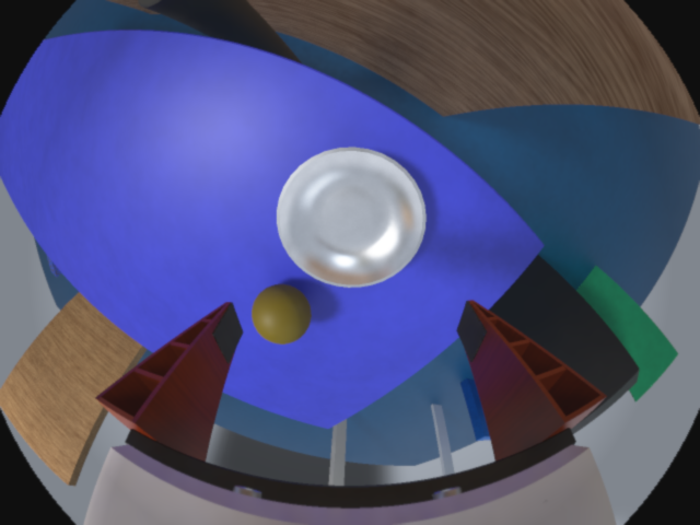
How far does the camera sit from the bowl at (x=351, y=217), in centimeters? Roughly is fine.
about 22 centimeters

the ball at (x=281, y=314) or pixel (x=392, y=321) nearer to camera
the ball at (x=281, y=314)

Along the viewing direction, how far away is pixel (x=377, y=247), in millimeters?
about 234 millimeters

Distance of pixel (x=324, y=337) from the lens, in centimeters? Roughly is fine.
about 31 centimeters

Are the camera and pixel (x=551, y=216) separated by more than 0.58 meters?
yes

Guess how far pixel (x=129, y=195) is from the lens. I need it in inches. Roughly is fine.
about 8 inches

